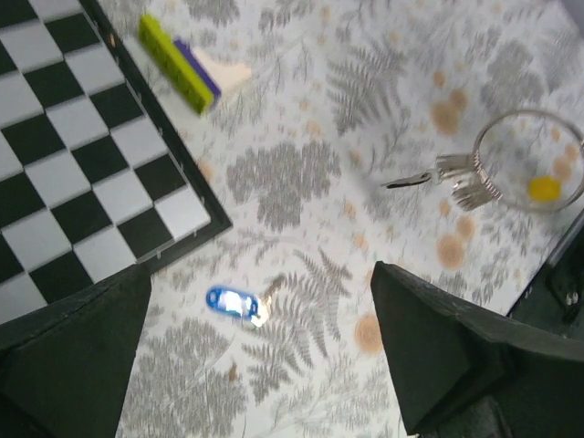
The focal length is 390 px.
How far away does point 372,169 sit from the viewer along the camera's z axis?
1.480 ft

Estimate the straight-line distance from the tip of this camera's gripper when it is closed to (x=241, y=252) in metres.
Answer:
0.22

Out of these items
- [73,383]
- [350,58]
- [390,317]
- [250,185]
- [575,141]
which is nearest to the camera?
[73,383]

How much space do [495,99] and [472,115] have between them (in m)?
0.06

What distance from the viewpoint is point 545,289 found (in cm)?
52.7

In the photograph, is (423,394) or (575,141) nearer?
(423,394)

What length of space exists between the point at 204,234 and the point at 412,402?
25.4cm

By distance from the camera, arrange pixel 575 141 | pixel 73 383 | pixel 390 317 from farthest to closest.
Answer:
pixel 575 141, pixel 390 317, pixel 73 383

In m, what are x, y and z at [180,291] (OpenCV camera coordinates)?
(-0.099, 0.064, 0.339)

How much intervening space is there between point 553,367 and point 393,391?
390mm

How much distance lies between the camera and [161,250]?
319 millimetres

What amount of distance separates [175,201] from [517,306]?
0.44 metres

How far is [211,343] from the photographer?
1.122 ft

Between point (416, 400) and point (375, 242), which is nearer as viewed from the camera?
point (416, 400)

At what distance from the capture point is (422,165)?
19.02 inches

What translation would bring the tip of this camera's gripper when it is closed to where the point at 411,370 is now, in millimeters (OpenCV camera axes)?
(45, 22, -36)

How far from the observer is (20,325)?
3.16 inches

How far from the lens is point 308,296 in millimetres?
390

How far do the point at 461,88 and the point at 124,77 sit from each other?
0.43m

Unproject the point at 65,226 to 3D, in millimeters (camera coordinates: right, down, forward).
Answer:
(-176, 6, 292)

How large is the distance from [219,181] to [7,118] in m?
0.18

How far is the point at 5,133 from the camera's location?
0.939 ft

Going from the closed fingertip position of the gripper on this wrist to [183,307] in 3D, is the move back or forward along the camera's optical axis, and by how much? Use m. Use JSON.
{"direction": "forward", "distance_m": 0.189}

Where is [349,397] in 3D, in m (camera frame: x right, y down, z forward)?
(0.056, 0.176, 0.387)

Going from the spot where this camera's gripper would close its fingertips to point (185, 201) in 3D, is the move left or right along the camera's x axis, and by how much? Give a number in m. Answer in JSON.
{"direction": "left", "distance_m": 0.081}

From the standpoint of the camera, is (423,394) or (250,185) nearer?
(423,394)

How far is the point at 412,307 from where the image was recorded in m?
0.11
